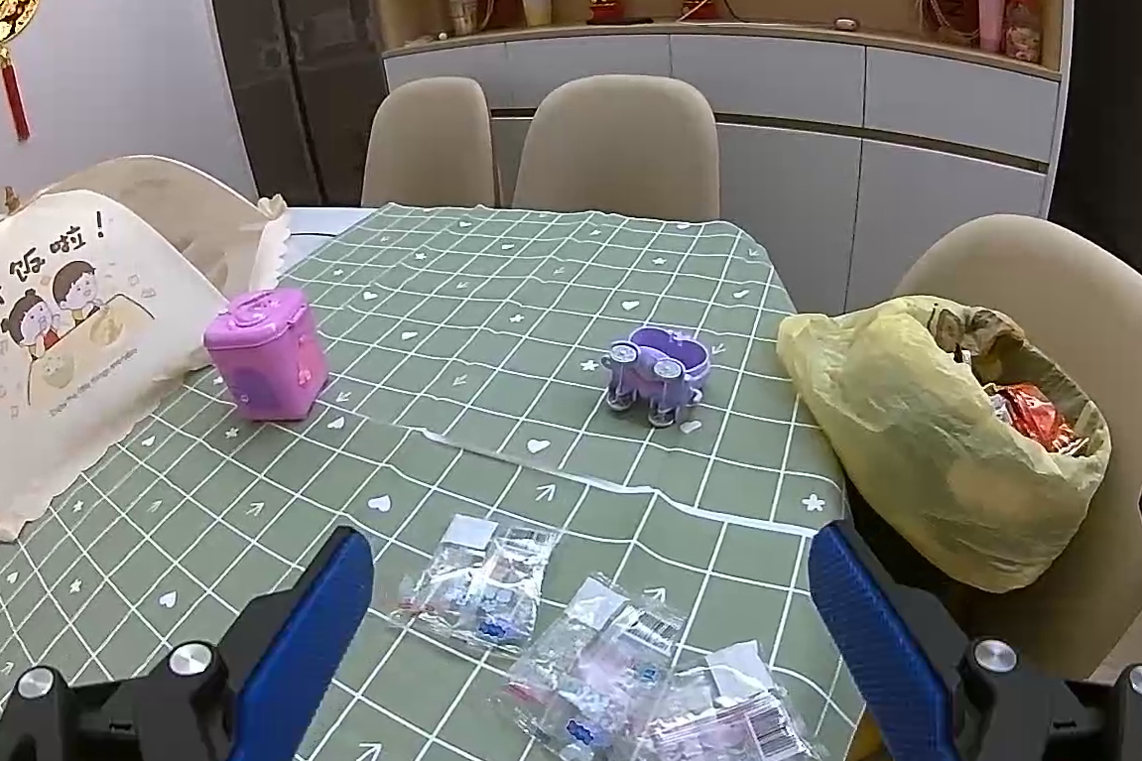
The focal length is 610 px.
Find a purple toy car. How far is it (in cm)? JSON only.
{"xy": [662, 366], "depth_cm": 41.2}
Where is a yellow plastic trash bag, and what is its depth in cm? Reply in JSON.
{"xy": [965, 487], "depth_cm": 31.5}
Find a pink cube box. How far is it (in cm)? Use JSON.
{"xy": [265, 348], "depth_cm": 42.4}
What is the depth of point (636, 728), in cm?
25.8
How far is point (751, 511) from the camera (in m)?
0.36
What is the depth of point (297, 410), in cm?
46.5
